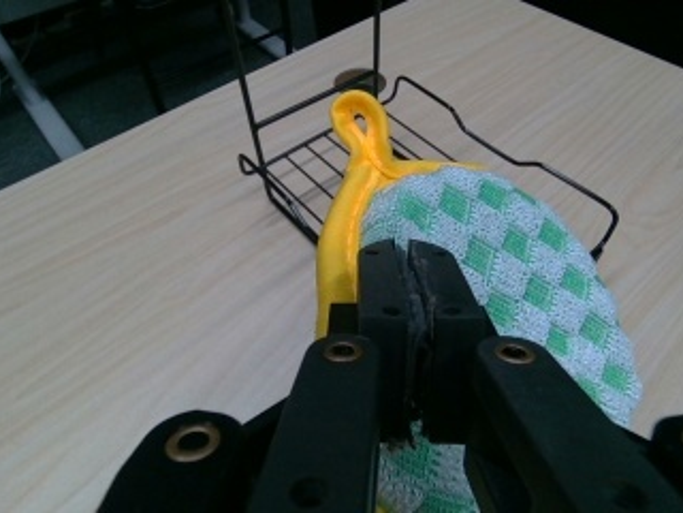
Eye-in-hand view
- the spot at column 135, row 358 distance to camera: 28cm
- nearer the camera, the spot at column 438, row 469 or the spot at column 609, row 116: the spot at column 438, row 469
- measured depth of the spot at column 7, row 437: 26cm
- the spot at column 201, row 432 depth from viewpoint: 6cm
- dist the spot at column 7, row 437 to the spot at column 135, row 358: 7cm
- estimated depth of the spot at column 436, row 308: 8cm
